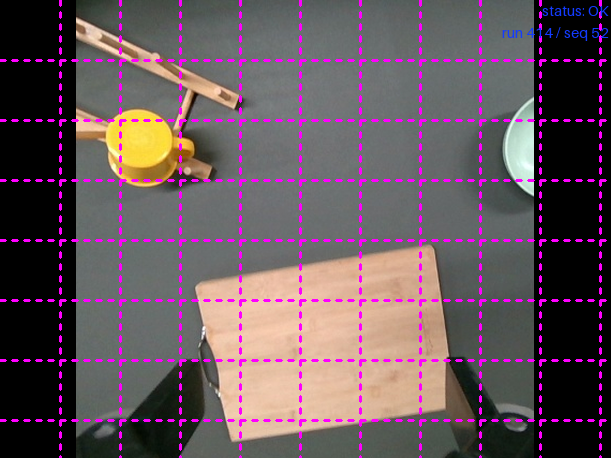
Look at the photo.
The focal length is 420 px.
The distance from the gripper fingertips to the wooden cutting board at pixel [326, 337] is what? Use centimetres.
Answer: Around 42.5 cm to the wooden cutting board at pixel [326, 337].
